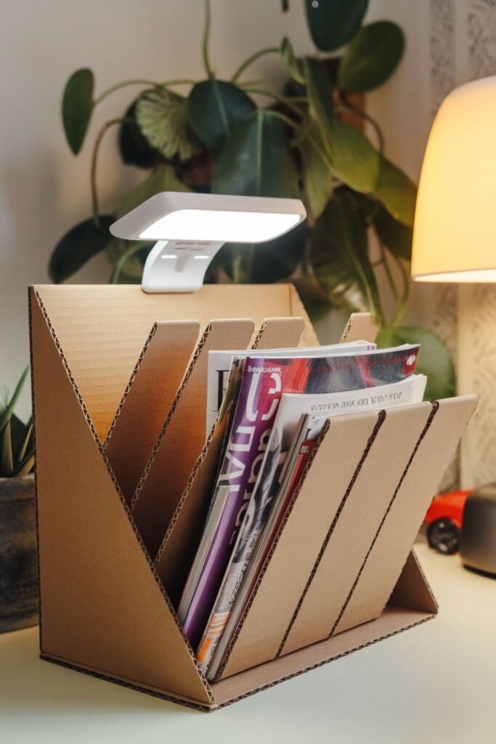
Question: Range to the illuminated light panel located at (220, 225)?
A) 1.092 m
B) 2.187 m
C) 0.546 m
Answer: A

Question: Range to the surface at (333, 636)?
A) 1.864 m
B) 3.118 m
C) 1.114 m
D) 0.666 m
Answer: C

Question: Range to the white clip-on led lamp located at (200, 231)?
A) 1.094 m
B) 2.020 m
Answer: A

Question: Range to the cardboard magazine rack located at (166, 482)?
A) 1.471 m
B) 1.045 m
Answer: B

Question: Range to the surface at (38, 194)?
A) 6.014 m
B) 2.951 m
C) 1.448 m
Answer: C

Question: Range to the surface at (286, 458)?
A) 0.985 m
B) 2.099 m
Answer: A

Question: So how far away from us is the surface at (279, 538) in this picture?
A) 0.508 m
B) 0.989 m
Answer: B

